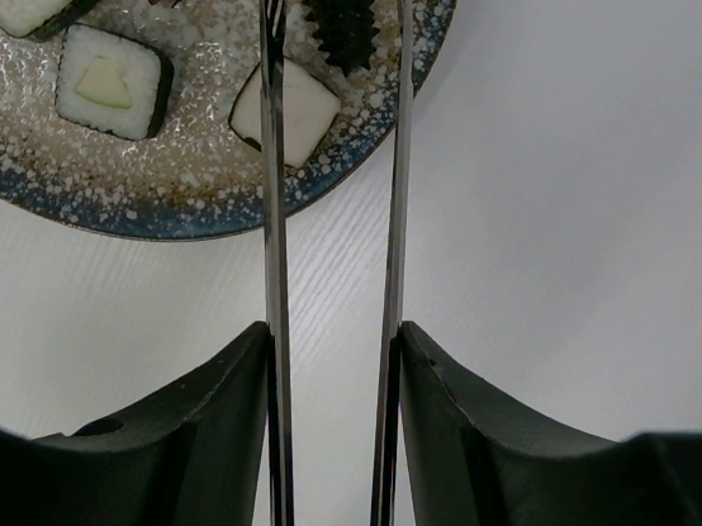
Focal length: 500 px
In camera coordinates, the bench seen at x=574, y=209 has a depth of 28.3 cm.
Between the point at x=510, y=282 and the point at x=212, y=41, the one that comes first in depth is the point at x=212, y=41.
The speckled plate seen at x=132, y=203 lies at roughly 24.3 cm from the camera.
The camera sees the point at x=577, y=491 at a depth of 4.4 cm.
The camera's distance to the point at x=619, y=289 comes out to 30.5 cm.
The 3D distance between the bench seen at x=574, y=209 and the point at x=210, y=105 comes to 20.5 cm.
